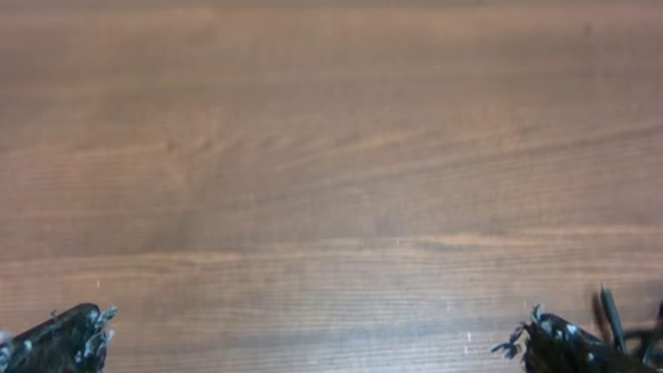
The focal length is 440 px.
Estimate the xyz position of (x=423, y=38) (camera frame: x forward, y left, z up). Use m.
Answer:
(0.543, -0.115, 0.186)

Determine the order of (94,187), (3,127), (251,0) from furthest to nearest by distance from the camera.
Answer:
(251,0) > (3,127) > (94,187)

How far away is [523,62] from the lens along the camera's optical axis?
1.714 ft

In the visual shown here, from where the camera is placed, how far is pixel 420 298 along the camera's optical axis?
12.87 inches

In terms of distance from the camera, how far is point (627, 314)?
1.076ft

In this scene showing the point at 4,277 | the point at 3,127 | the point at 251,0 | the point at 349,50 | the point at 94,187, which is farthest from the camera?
the point at 251,0

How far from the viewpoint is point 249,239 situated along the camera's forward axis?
0.350m

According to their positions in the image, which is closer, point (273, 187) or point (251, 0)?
point (273, 187)

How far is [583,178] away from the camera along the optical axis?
411mm

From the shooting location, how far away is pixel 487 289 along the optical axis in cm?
33.5

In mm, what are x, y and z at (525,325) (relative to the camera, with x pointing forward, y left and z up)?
(318, -141, -101)

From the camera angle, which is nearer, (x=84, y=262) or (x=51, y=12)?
(x=84, y=262)

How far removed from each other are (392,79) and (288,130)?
141 millimetres

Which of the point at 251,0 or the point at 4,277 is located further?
the point at 251,0

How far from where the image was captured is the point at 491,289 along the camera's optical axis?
33.5 centimetres

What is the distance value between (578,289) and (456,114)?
0.204 m

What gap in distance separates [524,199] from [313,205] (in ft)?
0.620

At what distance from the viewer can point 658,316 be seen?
0.329 metres

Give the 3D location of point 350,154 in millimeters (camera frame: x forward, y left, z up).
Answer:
(414, -18, 31)

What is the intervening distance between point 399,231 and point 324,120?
0.145m

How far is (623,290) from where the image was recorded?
0.341 meters

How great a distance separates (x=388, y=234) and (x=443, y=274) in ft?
0.174

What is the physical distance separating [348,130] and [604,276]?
0.252m
